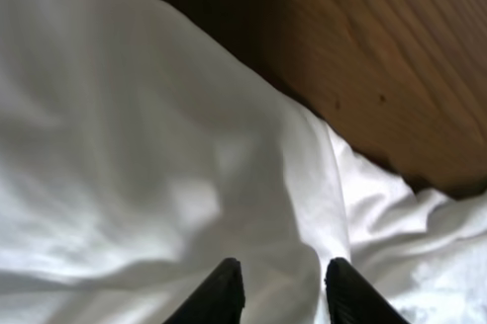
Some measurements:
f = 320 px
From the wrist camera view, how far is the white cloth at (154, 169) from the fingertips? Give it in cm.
7.4
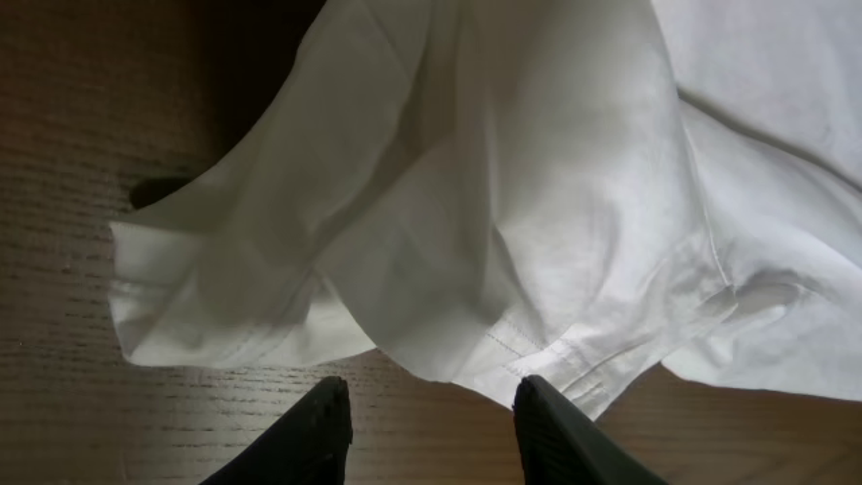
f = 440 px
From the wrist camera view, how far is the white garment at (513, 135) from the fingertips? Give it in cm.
8.0
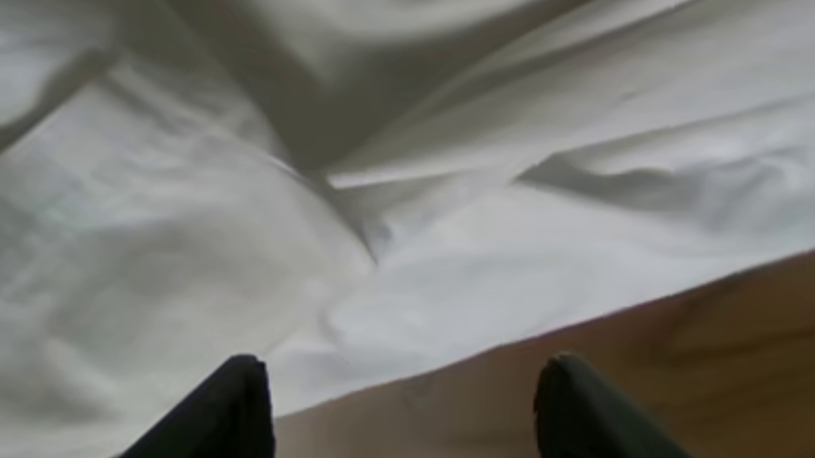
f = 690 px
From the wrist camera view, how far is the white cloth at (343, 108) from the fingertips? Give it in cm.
9.9
